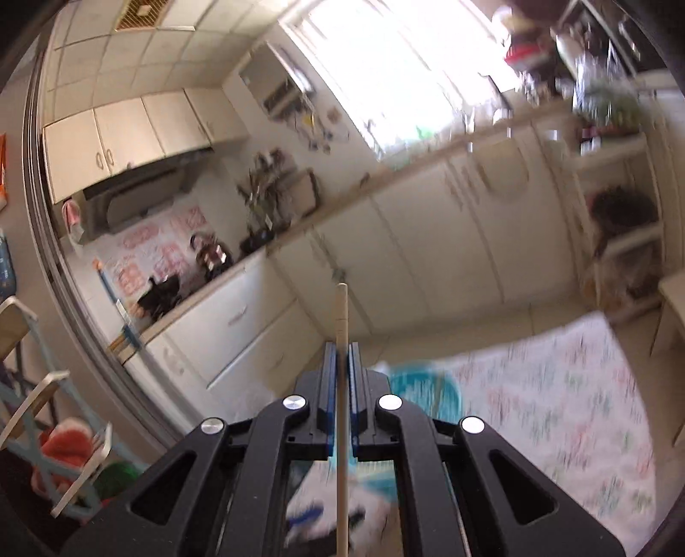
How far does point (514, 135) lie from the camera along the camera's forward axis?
659mm

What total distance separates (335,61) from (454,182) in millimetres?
1256

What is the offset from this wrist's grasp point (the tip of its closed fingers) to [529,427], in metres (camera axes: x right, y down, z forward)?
(0.235, 0.140, 0.106)

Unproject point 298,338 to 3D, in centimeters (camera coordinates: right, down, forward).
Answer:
(-26.2, 30.2, 154.7)

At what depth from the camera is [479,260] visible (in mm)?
986

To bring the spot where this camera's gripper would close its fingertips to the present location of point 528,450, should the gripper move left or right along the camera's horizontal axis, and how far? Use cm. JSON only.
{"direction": "right", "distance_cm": 22.1}

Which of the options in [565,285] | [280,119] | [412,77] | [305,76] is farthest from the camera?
[280,119]

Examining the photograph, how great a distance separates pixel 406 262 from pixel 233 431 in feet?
3.776

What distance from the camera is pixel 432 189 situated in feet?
3.076

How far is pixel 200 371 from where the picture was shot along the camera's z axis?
3.427 ft

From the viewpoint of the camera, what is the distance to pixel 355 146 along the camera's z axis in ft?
4.834

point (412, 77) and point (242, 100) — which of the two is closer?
point (412, 77)

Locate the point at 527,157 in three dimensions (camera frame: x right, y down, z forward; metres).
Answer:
(0.668, -0.471, 0.687)

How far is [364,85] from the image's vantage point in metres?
1.294

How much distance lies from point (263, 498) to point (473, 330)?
48.40 inches

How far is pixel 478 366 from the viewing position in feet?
1.267

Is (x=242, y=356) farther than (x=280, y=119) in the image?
No

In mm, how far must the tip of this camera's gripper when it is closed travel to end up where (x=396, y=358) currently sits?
1199

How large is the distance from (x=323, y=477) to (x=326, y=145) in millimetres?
1728

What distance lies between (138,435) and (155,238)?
123.8 centimetres

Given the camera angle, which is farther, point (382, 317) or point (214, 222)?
point (214, 222)

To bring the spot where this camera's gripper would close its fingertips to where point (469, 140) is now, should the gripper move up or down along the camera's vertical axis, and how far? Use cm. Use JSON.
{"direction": "up", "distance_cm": 56.9}

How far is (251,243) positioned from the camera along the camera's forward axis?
1599 mm

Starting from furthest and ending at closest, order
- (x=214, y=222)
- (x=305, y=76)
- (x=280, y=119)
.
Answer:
(x=214, y=222)
(x=280, y=119)
(x=305, y=76)

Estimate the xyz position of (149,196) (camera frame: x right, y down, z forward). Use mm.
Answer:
(-1214, -572, 1254)

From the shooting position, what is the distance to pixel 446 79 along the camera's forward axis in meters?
1.063

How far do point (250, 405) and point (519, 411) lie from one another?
99.9 centimetres
